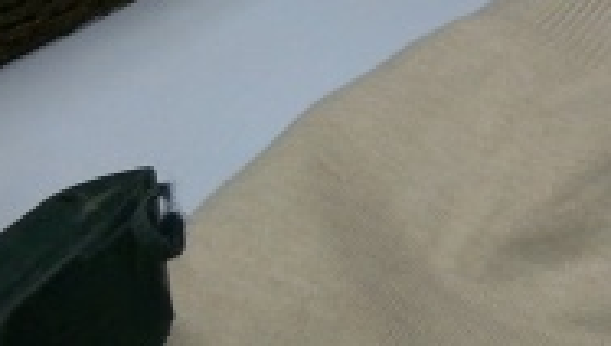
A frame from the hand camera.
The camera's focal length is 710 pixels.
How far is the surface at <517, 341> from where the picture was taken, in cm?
19.3 cm.
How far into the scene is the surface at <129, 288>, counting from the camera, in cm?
7.5 cm.
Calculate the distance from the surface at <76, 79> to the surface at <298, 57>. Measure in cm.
12.1 cm.
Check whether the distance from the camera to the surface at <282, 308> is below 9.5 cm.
No.
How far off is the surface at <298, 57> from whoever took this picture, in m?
0.393 m.
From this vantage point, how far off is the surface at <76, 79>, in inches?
16.2 in.
